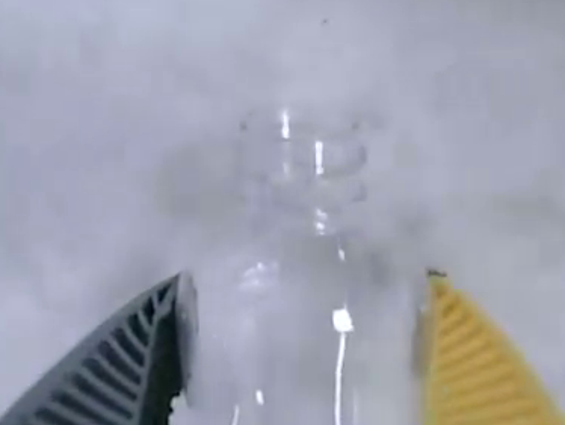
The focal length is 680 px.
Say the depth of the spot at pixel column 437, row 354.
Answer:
10.6 centimetres.
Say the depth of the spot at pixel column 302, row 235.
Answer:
12.7 centimetres.
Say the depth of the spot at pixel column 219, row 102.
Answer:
12.3 centimetres.
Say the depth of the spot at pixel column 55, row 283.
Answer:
13.8 centimetres.
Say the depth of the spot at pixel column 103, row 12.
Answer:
11.8 centimetres.
